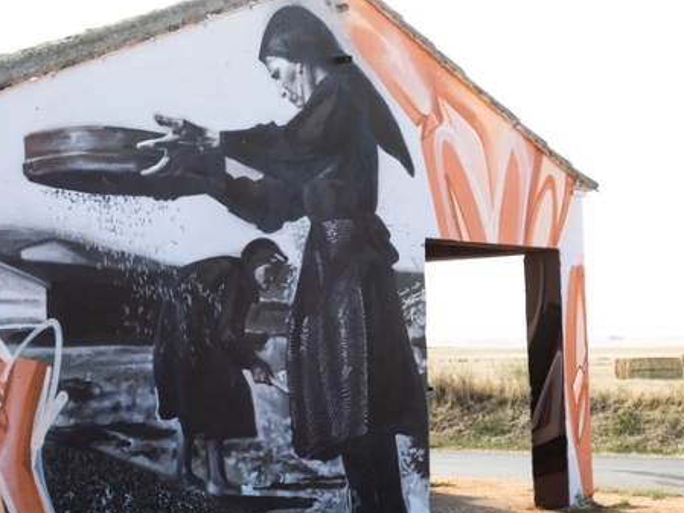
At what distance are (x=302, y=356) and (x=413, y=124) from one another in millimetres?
3187

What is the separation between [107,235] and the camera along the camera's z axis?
1049cm

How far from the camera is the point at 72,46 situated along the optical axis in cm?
1029

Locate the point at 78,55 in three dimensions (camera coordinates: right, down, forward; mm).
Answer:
(-2237, -1708, 10362)

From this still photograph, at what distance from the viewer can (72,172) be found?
33.8 feet

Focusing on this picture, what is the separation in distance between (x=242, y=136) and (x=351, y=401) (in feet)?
9.65

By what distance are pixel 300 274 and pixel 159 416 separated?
2234 millimetres

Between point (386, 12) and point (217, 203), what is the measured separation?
136 inches

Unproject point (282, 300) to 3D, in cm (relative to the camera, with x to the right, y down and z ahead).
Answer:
(-58, 43, 1193)

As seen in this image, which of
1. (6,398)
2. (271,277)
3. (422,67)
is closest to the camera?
(6,398)

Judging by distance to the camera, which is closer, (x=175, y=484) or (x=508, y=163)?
(x=175, y=484)

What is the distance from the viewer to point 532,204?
15324mm

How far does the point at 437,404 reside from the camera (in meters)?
29.4

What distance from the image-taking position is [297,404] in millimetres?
11942

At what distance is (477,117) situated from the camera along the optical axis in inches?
577

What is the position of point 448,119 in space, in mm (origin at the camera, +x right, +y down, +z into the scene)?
(1224, -1577, 14229)

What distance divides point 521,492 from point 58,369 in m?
9.11

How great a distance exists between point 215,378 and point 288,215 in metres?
1.87

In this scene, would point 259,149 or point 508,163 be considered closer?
point 259,149

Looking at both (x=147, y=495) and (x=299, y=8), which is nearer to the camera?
(x=147, y=495)

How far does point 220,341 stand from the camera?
37.2 ft

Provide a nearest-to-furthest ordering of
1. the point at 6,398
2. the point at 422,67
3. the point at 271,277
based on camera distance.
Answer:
the point at 6,398
the point at 271,277
the point at 422,67

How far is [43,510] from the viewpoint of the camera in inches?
385
